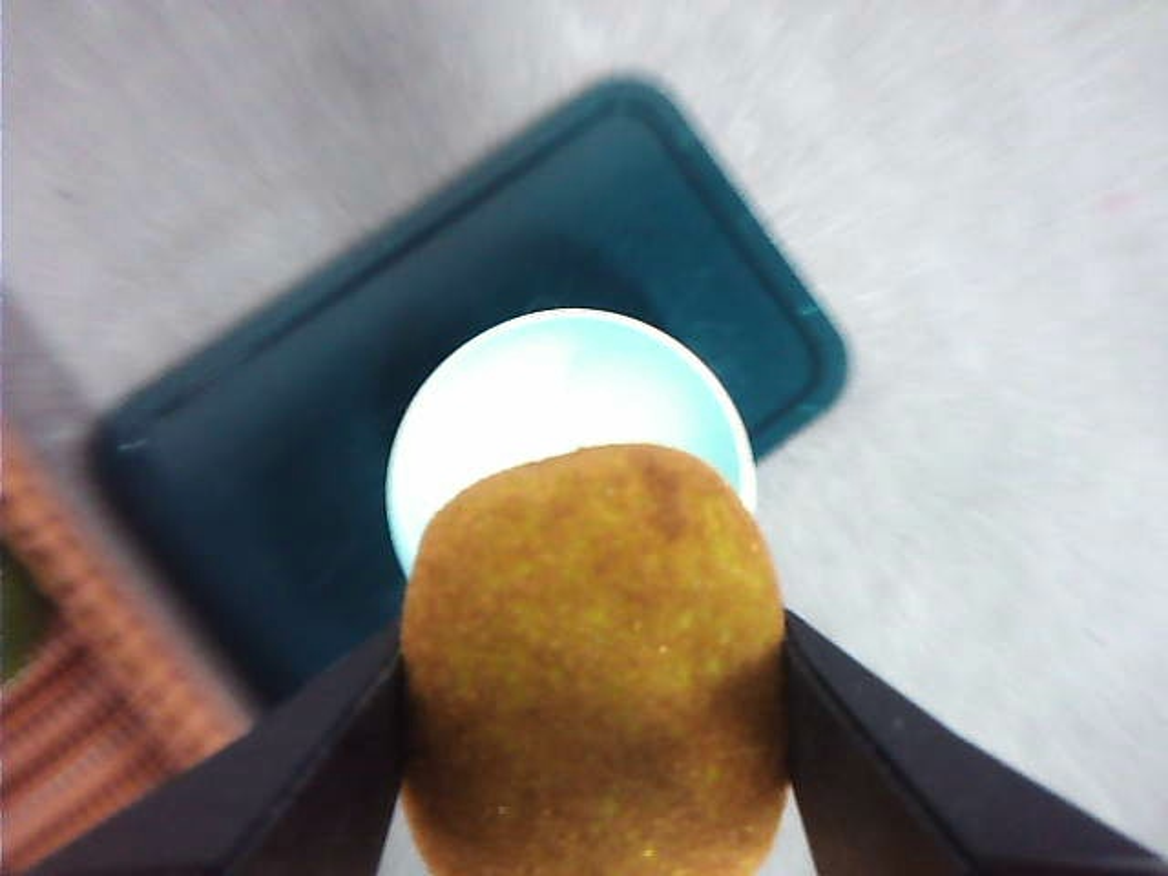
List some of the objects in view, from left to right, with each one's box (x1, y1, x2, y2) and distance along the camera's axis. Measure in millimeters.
brown woven basket: [0, 429, 248, 872], 304 mm
dark teal tray: [95, 80, 845, 699], 320 mm
white bowl: [385, 308, 756, 575], 318 mm

